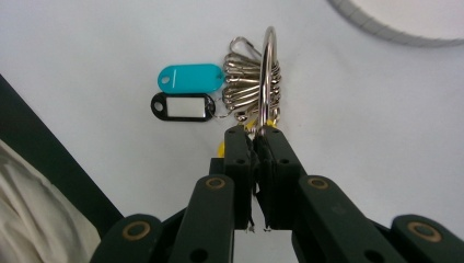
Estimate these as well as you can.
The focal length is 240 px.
Measured end to end, the teal tag is approximately 47 millimeters.
The estimated depth of the teal tag from the camera is 166 millimeters.
In reality, the teal tag is 19 millimeters wide.
